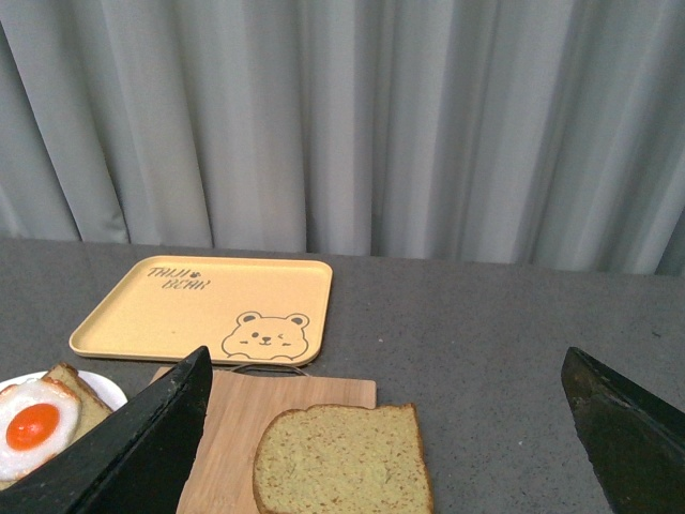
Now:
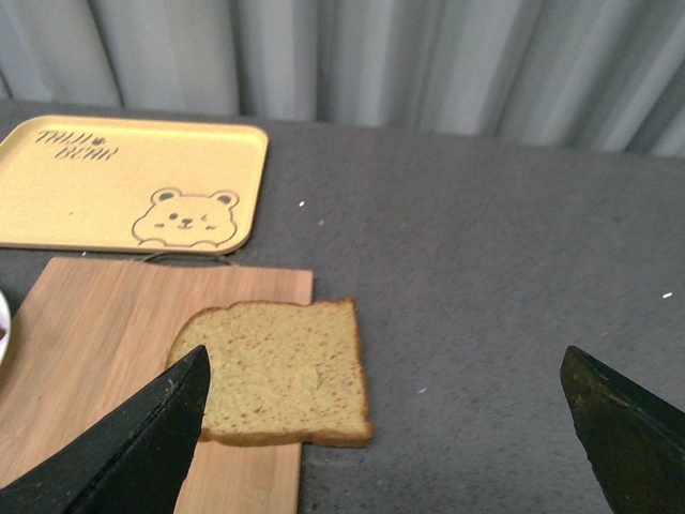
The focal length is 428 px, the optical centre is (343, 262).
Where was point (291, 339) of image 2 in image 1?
[361, 438]
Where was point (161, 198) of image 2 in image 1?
[244, 320]
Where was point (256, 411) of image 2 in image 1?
[333, 501]
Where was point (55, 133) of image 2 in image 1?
[161, 269]
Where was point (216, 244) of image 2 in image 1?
[291, 358]
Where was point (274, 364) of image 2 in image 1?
[347, 459]
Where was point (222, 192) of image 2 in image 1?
[295, 314]
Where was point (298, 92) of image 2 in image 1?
[356, 233]
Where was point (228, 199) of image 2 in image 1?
[300, 321]
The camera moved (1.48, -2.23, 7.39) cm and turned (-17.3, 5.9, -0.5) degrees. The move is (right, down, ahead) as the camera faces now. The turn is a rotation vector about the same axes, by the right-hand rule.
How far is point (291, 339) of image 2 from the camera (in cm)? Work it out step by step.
Match in image 1: (361, 438)
Lens distortion: small
Without the rotation = (361, 438) rotated by (17.3, -5.9, 0.5) degrees = (316, 300)
Shift in y = 300 - 339 = -39 px
Pixels from centre = 300 - 262 = 38 px
Depth = (focal length * move down - pixels from centre * move ahead) / shift = (428 * (-2.23) - 38 * 7.39) / (-39) = (-954.44 - 280.82) / (-39) = -1235.26 / (-39) = 31.7 cm
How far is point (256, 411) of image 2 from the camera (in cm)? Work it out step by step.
Match in image 1: (333, 501)
Lens distortion: small
Without the rotation = (333, 501) rotated by (17.3, -5.9, 0.5) degrees = (290, 353)
Shift in y = 353 - 411 = -58 px
Pixels from centre = 353 - 262 = 91 px
Depth = (focal length * move down - pixels from centre * move ahead) / shift = (428 * (-2.23) - 91 * 7.39) / (-58) = (-954.44 - 672.49) / (-58) = -1626.93 / (-58) = 28.1 cm
